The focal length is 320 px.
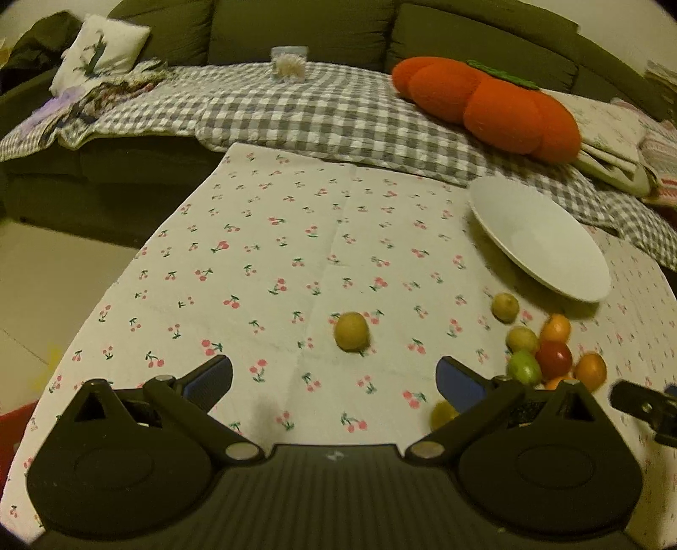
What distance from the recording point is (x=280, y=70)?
19.43 inches

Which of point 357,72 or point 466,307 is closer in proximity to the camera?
point 466,307

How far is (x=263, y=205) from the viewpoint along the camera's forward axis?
332 mm

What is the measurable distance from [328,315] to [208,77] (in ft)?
2.412

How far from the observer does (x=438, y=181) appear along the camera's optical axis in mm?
398

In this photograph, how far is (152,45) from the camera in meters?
0.680

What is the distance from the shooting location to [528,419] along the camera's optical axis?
0.262 ft

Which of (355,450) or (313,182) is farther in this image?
(313,182)

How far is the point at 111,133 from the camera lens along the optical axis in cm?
41.9

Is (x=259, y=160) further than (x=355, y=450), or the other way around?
(x=259, y=160)

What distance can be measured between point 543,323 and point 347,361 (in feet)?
0.642

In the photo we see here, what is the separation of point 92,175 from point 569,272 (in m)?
0.843

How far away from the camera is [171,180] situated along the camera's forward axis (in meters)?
0.477

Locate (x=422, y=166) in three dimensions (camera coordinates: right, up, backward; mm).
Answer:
(120, 159, -394)

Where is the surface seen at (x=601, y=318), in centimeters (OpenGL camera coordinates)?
(30.9, -4.0, -26.4)

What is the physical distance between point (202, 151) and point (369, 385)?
0.419 metres

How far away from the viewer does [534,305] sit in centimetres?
26.7
